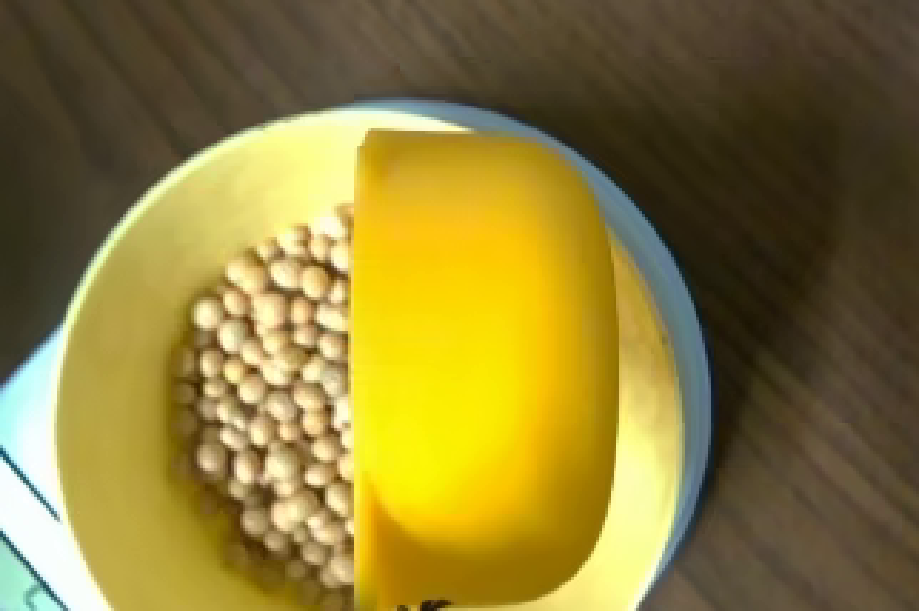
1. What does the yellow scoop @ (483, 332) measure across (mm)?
32 mm
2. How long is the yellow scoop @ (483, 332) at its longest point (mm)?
58 mm
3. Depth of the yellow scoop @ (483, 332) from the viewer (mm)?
105 mm
